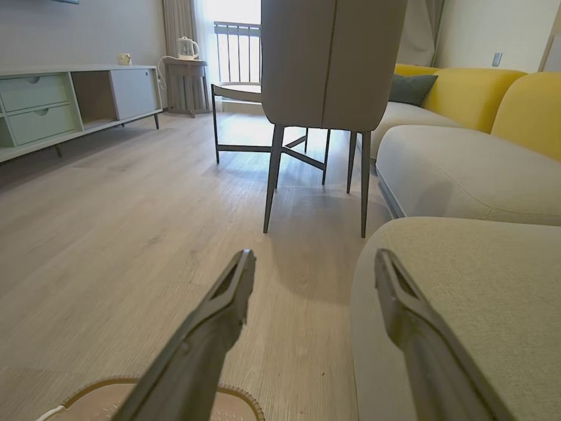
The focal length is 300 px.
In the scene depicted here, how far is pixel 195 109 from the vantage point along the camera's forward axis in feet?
11.470

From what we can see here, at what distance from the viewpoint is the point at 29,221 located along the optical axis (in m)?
1.272

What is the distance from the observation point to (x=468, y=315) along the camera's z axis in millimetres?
312

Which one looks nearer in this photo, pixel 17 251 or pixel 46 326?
pixel 46 326

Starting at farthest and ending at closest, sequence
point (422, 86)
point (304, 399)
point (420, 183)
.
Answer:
point (422, 86) > point (420, 183) > point (304, 399)

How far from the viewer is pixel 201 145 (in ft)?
7.795

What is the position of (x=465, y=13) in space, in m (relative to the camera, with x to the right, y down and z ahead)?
(1.731, -1.856, 2.587)

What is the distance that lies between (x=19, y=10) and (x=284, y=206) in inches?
80.64

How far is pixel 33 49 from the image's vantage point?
2.002m

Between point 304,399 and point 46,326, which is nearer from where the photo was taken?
point 304,399

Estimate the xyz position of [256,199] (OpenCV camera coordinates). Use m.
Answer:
(-0.110, -0.053, 1.467)

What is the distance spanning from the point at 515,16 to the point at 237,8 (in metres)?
2.671

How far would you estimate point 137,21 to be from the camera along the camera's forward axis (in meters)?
2.978

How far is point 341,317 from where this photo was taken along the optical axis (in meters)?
0.782

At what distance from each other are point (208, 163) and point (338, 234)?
1.105 meters

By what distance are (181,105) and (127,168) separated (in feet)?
5.985

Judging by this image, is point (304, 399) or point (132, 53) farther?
point (132, 53)

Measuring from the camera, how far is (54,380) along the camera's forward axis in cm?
64.2

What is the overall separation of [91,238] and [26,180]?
0.857m

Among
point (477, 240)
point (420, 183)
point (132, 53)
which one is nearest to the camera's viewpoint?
point (477, 240)

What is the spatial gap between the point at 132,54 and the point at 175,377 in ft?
11.610

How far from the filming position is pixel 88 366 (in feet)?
2.212

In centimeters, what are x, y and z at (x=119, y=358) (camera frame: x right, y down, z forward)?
(-35.1, 32.4, 69.1)
